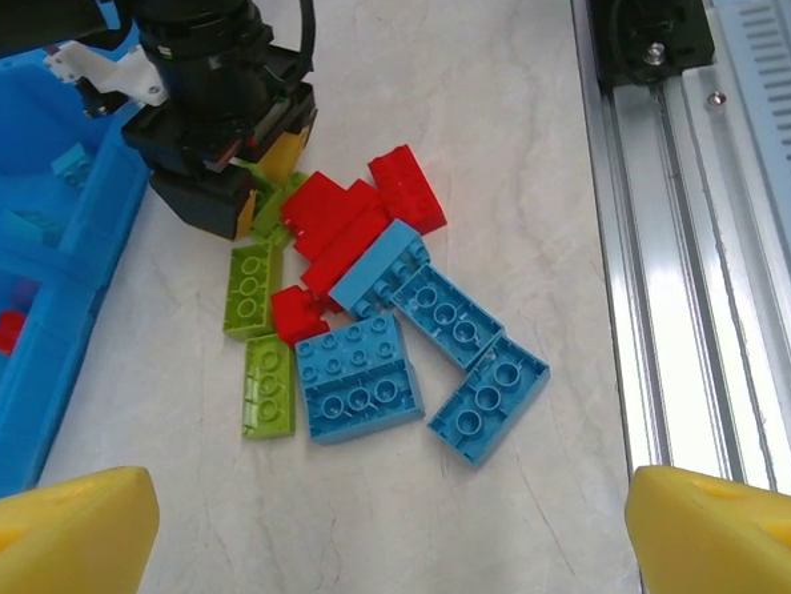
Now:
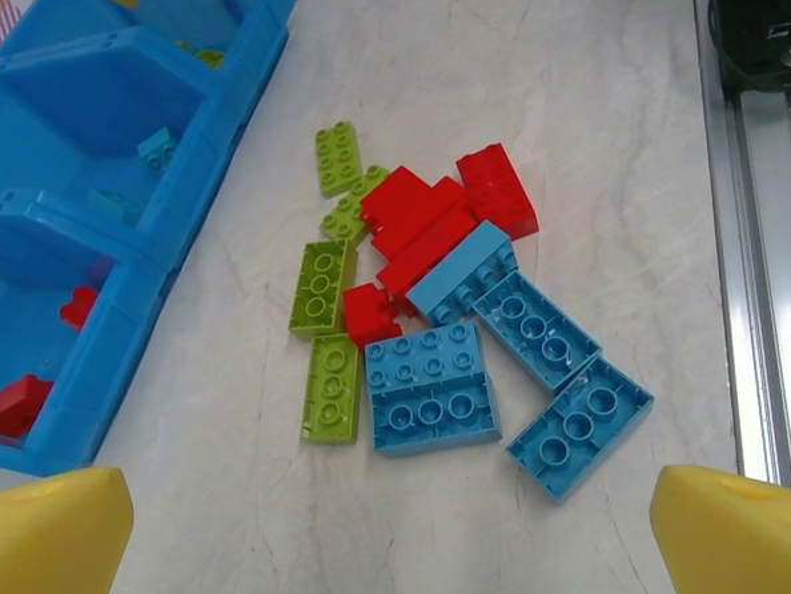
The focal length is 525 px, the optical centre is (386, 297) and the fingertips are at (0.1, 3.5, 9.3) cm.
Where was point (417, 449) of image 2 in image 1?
[350, 434]
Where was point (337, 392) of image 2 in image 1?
[273, 389]
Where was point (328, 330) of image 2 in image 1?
[260, 330]
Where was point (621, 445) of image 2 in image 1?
[526, 410]
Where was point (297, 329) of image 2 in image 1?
[231, 331]
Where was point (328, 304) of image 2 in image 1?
[258, 304]
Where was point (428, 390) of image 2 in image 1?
[355, 380]
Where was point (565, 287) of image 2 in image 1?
[472, 274]
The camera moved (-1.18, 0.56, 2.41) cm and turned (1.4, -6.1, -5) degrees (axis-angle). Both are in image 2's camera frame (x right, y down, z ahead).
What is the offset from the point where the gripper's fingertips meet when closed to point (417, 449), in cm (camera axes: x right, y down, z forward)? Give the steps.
In image 1: (350, 434)
Lens distortion: small
Corrected for the turn = (350, 434) rotated by (-1.4, 6.1, 5) degrees = (393, 446)
Disparity in x = 393 - 417 = -24 px
Pixels from centre = 393 - 386 = 7 px
Depth = (focal length * move right - pixels from centre * move ahead) / disparity = (525 * (-1.18) - 7 * 2.41) / (-24) = (-619.5 - 16.87) / (-24) = -636.37 / (-24) = 26.5 cm
Right of the camera = (x - centre x) * depth / focal length = (417 - 386) * 26.5 / 525 = 1.6 cm
Down from the camera = (y - centre y) * depth / focal length = (449 - 297) * 26.5 / 525 = 7.7 cm
From the fingertips = (right, down, depth) - fingertips = (1.6, 7.7, 26.5) - (0.1, 3.5, 9.3) = (1.5, 4.2, 17.2) cm
Would the fingertips close on that exact spot? no
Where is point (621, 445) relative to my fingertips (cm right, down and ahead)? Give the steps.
In image 1: (526, 410)
Lens distortion: small
Corrected for the turn = (526, 410) rotated by (-1.4, 6.1, 5) degrees = (577, 442)
Disparity in x = 577 - 621 = -44 px
Pixels from centre = 577 - 386 = 191 px
Depth = (focal length * move right - pixels from centre * move ahead) / disparity = (525 * (-1.18) - 191 * 2.41) / (-44) = (-619.5 - 460.31) / (-44) = -1079.81 / (-44) = 24.5 cm
Right of the camera: about 11.1 cm
Down from the camera: about 7.0 cm
From the fingertips = (right, down, depth) - fingertips = (11.1, 7.0, 24.5) - (0.1, 3.5, 9.3) = (11.0, 3.5, 15.2) cm
Would the fingertips close on that exact spot? no
